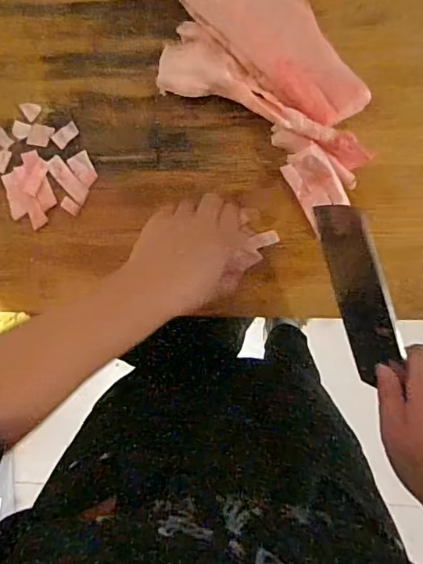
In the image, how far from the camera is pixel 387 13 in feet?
1.511

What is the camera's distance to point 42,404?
1.101 ft

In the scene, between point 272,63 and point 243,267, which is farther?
point 243,267

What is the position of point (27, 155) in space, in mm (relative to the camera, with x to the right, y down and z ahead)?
(-188, -130, 487)

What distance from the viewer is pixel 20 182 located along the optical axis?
0.488m

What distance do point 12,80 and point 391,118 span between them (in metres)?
0.378

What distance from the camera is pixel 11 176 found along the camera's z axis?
0.490 meters

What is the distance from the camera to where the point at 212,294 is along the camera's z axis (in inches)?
17.65

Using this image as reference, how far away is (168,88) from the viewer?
1.527 feet

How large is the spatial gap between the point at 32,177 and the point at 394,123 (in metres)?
0.361

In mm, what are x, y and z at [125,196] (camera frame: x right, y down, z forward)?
(-89, -88, 499)

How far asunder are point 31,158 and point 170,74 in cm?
16.4

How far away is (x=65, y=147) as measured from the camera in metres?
0.489

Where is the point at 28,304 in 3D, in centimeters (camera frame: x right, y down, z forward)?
(-19.1, 2.3, 50.6)

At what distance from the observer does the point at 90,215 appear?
49.8 centimetres

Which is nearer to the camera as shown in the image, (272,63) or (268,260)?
(272,63)

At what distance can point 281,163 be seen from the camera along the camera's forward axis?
18.96 inches

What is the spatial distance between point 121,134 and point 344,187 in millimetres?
227

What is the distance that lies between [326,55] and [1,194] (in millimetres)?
344

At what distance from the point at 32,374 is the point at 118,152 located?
0.816 feet
